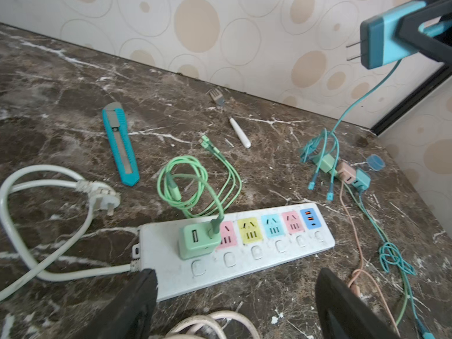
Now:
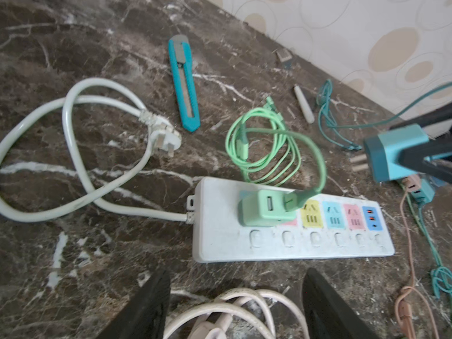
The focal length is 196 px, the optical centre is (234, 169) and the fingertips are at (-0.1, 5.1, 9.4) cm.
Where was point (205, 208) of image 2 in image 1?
[144, 253]
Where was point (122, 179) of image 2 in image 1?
[62, 248]
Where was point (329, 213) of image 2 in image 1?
[268, 225]
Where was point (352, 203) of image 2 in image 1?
[289, 210]
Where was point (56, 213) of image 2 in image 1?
out of view
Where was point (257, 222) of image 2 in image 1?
[190, 254]
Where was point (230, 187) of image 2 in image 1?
[168, 228]
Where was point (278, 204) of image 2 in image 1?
[202, 234]
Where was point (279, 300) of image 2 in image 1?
[233, 318]
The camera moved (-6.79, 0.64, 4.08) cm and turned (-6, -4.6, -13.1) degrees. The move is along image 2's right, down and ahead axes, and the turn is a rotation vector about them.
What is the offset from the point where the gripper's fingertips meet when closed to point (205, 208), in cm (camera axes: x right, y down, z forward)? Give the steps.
Same point in image 1: (144, 253)
Lens distortion: small
Without the rotation = (144, 253) rotated by (6, 4.6, 13.1) degrees = (152, 208)
Shift in x = 152 - 205 = -53 px
Pixels from centre = 152 - 234 = -82 px
Depth = (focal length * move right - pixels from centre * move ahead) / shift = (196 * (-6.79) - (-82) * 4.08) / (-53) = (-1330.84 - (-334.56)) / (-53) = -996.28 / (-53) = 18.8 cm
Right of the camera ≈ -2.8 cm
Down from the camera ≈ 3.5 cm
Offset = (right, down, depth) - fingertips = (-2.8, 3.5, 18.8) - (-0.1, 5.1, 9.4) = (-2.7, -1.6, 9.4) cm
Would closing now pinch that exact spot? no
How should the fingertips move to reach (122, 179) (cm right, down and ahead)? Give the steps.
Same point in image 1: (62, 248)
Lens distortion: small
Without the rotation = (62, 248) rotated by (6, 4.6, 13.1) degrees = (82, 186)
Shift in x = 82 - 122 = -40 px
Pixels from centre = 82 - 234 = -152 px
Depth = (focal length * move right - pixels from centre * move ahead) / shift = (196 * (-6.79) - (-152) * 4.08) / (-40) = (-1330.84 - (-620.16)) / (-40) = -710.68 / (-40) = 17.8 cm
Right of the camera = (x - centre x) * depth / focal length = (122 - 234) * 17.8 / 196 = -10.2 cm
Down from the camera = (y - centre y) * depth / focal length = (179 - 169) * 17.8 / 196 = 0.9 cm
Offset = (right, down, depth) - fingertips = (-10.2, 0.9, 17.8) - (-0.1, 5.1, 9.4) = (-10.1, -4.2, 8.4) cm
Would closing now pinch that exact spot? no
